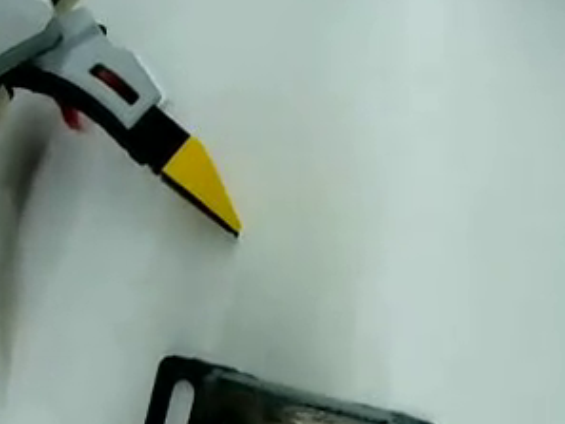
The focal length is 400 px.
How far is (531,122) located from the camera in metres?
0.225

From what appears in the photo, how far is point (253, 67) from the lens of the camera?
0.239 m

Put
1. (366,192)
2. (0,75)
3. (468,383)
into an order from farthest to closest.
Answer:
(366,192)
(468,383)
(0,75)

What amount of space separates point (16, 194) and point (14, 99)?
0.284 ft

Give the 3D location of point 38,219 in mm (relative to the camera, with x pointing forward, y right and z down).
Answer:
(208, -143, -3)

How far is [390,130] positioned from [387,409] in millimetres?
148

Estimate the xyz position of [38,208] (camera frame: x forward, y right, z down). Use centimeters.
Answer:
(21.1, -14.4, -0.9)

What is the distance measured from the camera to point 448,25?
0.835 ft

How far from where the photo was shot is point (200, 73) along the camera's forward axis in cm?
23.9

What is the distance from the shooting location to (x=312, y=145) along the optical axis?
0.217m

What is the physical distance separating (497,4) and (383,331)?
0.281 metres

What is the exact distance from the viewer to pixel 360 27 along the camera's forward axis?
0.251 m

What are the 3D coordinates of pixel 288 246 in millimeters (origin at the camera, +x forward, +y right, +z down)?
(197, 3, 17)

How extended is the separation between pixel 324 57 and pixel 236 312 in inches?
6.38

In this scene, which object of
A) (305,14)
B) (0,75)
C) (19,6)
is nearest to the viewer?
(19,6)

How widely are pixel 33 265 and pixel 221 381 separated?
139 millimetres

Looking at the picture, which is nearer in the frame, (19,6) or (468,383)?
(19,6)

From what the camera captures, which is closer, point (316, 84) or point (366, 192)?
point (366, 192)

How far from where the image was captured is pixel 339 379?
17.3 centimetres

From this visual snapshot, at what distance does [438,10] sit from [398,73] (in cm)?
8.3

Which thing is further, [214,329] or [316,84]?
[316,84]

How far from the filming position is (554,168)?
0.213 metres

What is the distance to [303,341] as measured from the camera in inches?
7.10
